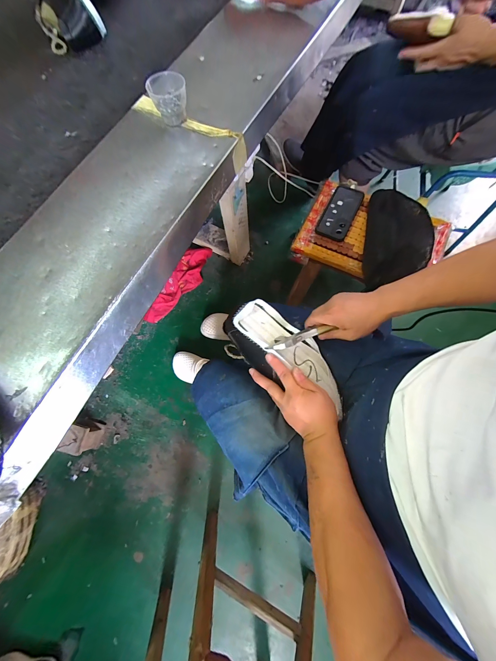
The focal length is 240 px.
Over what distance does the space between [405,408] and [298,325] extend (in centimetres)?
24.1

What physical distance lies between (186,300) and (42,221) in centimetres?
72.4

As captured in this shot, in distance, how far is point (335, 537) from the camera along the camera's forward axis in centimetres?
27.1

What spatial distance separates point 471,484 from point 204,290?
41.71 inches

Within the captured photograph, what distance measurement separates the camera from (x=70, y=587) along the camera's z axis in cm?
83.2

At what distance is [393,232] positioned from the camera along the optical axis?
1.900 feet

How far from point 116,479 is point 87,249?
0.93m

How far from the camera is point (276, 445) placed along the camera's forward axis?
403 millimetres

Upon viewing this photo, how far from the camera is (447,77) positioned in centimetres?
61.1

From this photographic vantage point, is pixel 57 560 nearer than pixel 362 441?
No

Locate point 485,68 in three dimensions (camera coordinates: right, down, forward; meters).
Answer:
(0.564, -0.621, 0.574)

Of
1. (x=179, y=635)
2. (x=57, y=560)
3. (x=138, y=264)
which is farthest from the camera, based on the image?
(x=57, y=560)

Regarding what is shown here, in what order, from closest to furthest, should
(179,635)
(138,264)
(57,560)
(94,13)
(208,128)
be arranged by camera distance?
(138,264)
(208,128)
(94,13)
(179,635)
(57,560)

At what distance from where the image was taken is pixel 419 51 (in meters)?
0.61

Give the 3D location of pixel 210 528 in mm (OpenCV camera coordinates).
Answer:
(-121, 643, 785)

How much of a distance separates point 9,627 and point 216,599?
687mm

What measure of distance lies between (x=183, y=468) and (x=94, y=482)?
1.144 ft

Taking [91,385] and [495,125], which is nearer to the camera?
[91,385]

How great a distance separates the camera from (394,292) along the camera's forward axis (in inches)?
14.96

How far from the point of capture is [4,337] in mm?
346

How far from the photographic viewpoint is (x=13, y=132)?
51.1 cm

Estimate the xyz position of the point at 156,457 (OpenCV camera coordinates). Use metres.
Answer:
(-0.355, 0.496, 0.943)

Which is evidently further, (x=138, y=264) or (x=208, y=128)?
(x=208, y=128)
